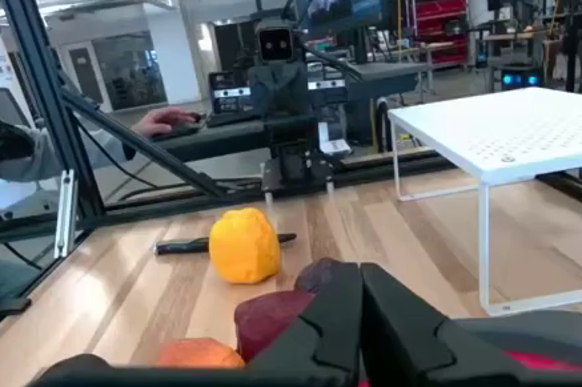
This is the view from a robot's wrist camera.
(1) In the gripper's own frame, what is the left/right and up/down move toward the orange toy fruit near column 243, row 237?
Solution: You'd move 9.3 centimeters left and 14.0 centimeters down.
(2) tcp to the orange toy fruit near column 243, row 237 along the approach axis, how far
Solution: The orange toy fruit near column 243, row 237 is 33.2 centimeters ahead.
